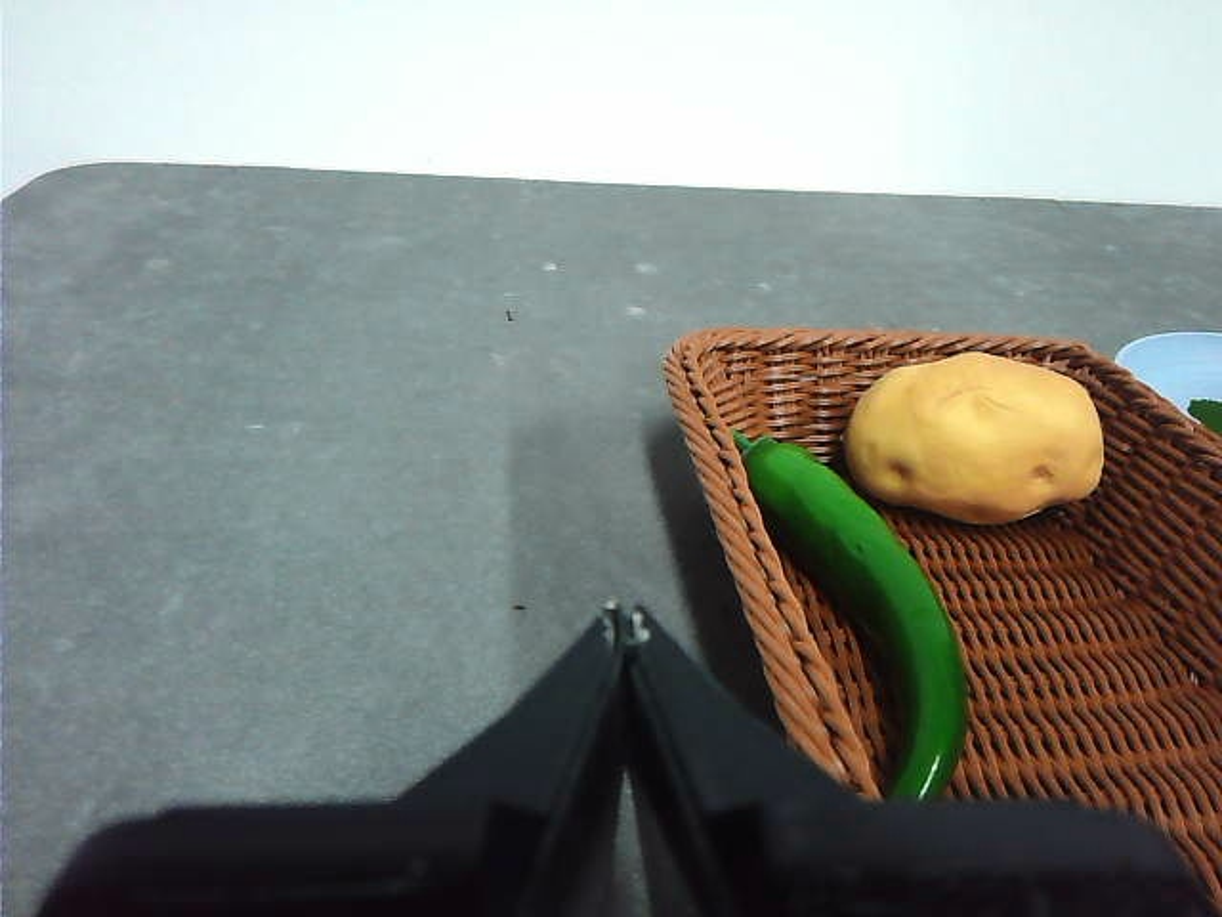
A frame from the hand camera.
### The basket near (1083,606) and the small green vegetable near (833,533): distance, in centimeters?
10.0 centimeters

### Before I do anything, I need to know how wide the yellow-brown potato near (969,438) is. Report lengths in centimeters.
6.4 centimeters

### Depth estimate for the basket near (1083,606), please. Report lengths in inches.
12.3 inches

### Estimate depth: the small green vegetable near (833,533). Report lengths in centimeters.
29.2 centimeters

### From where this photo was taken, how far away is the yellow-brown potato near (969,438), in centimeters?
31.1 centimeters

